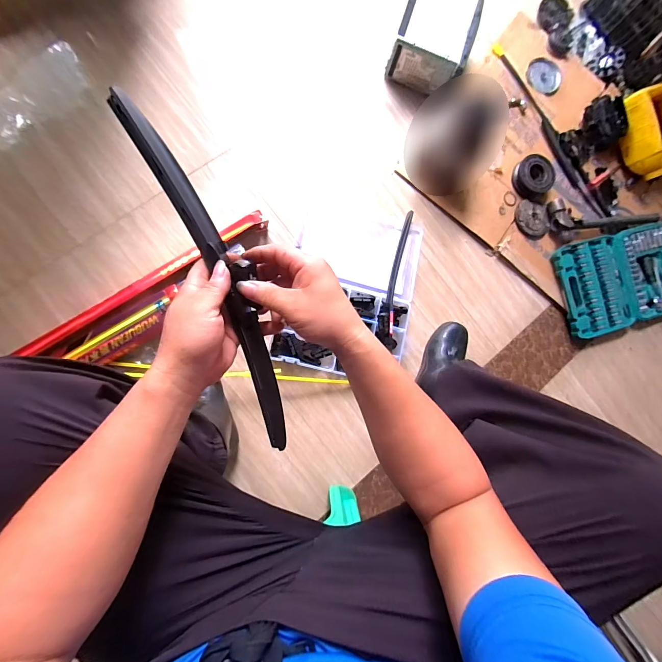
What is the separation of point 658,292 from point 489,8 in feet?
3.011

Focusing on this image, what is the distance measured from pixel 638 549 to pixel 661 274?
3.126ft

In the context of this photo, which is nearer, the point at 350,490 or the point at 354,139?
the point at 350,490

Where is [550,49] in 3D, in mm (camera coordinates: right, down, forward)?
(615, -789, 900)

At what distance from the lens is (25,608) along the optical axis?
214 mm

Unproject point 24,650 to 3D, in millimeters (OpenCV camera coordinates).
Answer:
(-204, 213, 214)

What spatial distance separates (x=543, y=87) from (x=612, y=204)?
379 millimetres

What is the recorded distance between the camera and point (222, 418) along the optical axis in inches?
24.67

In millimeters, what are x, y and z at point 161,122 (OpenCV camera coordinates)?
(-401, -494, 763)

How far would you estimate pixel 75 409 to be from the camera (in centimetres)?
29.4

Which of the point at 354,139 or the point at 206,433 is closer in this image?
the point at 206,433

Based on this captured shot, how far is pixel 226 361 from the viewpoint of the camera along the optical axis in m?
0.327

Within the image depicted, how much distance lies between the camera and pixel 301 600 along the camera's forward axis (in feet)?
1.095

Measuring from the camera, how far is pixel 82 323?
62.1cm

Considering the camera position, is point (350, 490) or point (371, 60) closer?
point (350, 490)

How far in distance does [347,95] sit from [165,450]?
945 mm

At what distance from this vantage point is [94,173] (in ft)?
2.391

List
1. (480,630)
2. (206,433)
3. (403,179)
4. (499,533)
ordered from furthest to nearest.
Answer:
(403,179) → (206,433) → (499,533) → (480,630)

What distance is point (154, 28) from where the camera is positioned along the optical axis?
0.778 m

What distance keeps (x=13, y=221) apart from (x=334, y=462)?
2.911 ft

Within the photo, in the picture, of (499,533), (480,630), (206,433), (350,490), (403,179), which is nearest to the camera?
(480,630)

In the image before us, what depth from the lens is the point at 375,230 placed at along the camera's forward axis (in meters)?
0.806

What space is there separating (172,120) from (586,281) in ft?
3.682
